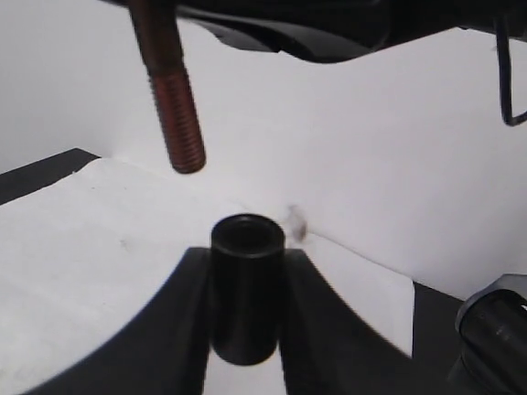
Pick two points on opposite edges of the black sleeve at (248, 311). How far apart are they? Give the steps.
Real span ≈ 3.6 cm
Edge pixels: (248, 214), (248, 365)
Apparent span = 365 − 214 = 151 px
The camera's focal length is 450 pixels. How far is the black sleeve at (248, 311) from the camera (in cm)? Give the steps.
Depth = focal length × real span / apparent span = 450 × 3.6 / 151 = 10.7 cm
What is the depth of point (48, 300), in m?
0.509
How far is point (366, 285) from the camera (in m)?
0.689
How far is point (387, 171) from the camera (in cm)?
68.0
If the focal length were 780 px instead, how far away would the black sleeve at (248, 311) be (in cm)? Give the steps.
Depth = focal length × real span / apparent span = 780 × 3.6 / 151 = 18.6 cm
